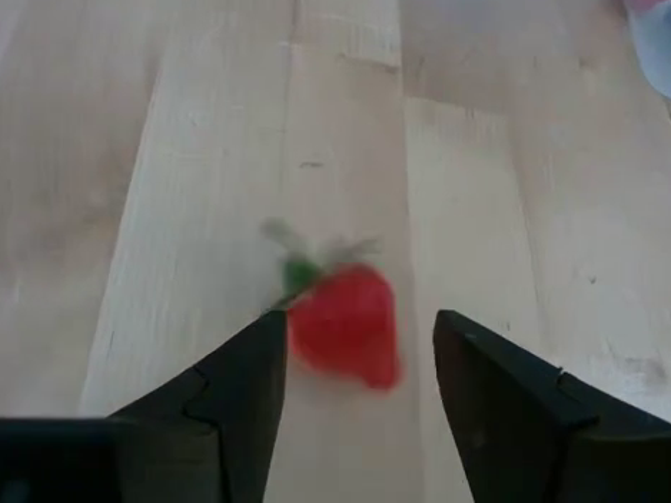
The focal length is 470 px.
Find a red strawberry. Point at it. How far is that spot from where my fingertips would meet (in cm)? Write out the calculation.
Where the fingertips would meet: at (363, 331), depth ≈ 11.0 cm
Red strawberry: at (342, 314), depth ≈ 13.3 cm
Ahead = object depth - fingertip depth = 13.3 - 11.0 = 2.3 cm
Right of the fingertips ≈ -0.4 cm
Down from the fingertips ≈ -0.1 cm
Total distance = √(ahead² + right² + down²) = √(2.3² + (-0.4)² + (-0.1)²) = 2.3 cm
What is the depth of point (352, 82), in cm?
18.5
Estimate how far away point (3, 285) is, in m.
0.124
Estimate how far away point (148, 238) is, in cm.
13.9
